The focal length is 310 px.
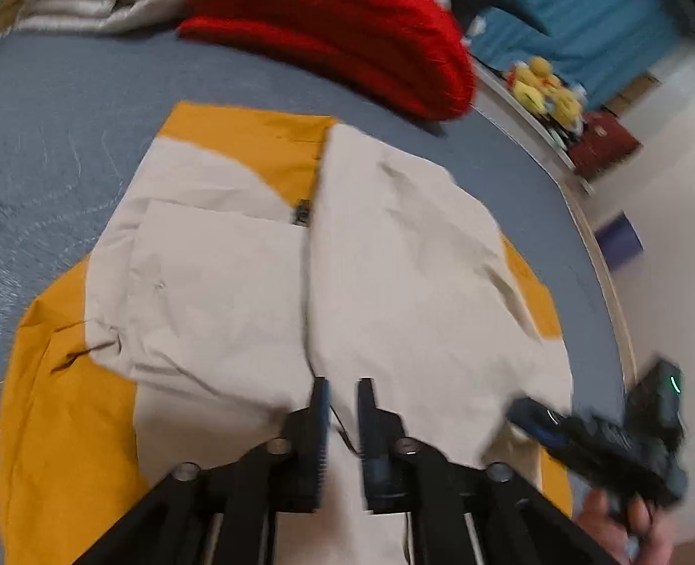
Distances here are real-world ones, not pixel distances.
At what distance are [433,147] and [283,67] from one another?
313 millimetres

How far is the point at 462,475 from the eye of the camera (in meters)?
0.066

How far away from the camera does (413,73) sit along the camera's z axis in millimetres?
441

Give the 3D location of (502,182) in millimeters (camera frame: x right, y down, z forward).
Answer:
(371, -246, 642)

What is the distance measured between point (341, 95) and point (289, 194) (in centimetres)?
33.0

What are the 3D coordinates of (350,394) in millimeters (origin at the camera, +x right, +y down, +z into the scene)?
(2, 72, 189)

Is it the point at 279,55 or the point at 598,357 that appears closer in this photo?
the point at 279,55

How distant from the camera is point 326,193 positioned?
248 mm

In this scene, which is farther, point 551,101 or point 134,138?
point 551,101

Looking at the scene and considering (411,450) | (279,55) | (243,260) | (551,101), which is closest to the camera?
(411,450)

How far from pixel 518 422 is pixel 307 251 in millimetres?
223

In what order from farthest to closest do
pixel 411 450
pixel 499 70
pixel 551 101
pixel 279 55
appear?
pixel 499 70 → pixel 551 101 → pixel 279 55 → pixel 411 450

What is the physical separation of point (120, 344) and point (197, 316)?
54mm

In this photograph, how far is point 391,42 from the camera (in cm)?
38.9

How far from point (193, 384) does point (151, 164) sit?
0.175 m

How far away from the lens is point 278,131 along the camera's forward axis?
0.301 meters

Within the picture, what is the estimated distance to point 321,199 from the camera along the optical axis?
245 millimetres

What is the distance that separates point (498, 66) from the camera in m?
1.211

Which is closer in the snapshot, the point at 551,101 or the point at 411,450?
the point at 411,450

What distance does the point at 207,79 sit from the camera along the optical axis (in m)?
0.331

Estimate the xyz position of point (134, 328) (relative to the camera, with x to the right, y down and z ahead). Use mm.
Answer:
(-127, 25, 148)

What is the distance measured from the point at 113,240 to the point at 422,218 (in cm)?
26.7

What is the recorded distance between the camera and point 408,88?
47.6 cm
